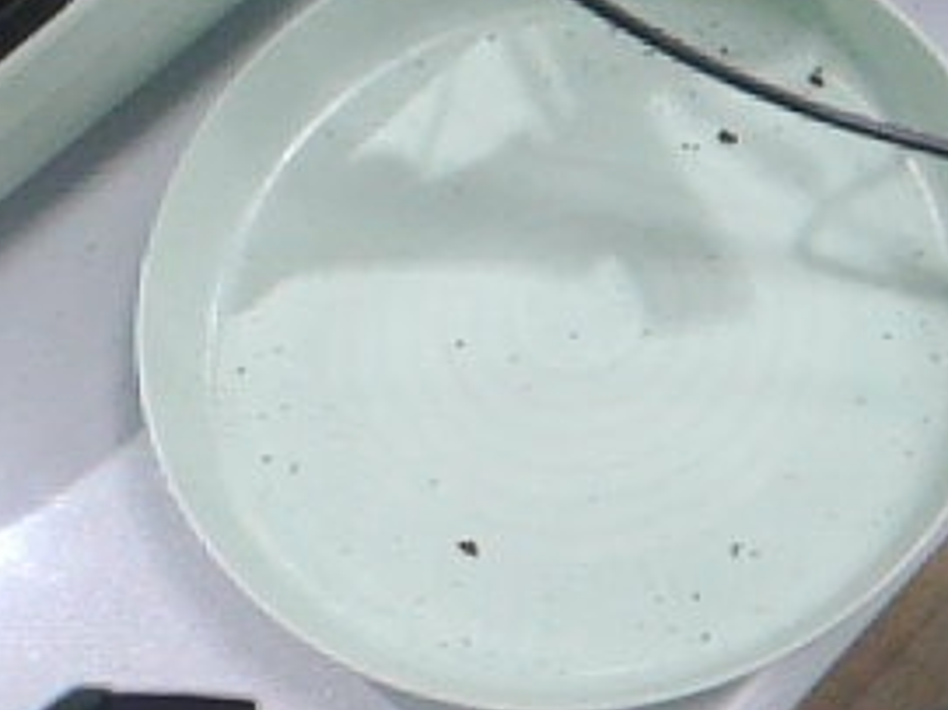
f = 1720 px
Q1. Planning a pinch grasp on the round pale green plate: how wide is it? I need it in mm. Roughly is fine. Don't use digits.
A1. One hundred seventy-nine millimetres.

Q2. Find the depth of the round pale green plate. I need it in mm. Roughly is fine. Don't use digits.
A2. Three hundred sixty-nine millimetres.

